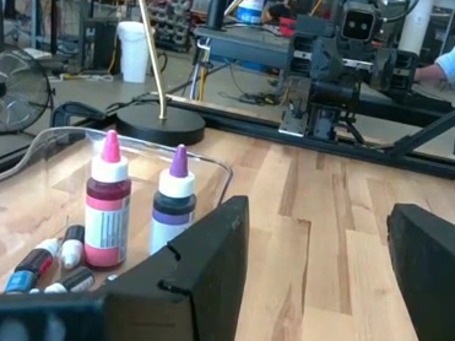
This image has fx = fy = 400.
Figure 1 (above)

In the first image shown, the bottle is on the left.
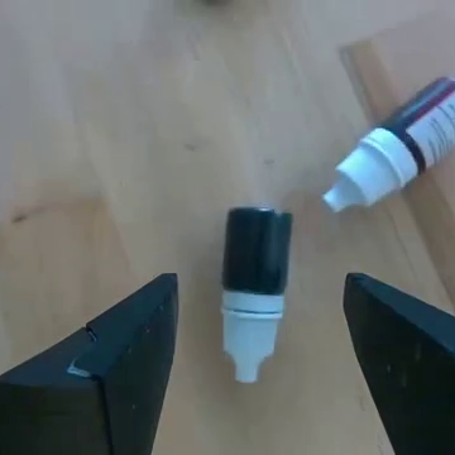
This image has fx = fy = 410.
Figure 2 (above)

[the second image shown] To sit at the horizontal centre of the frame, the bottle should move left.
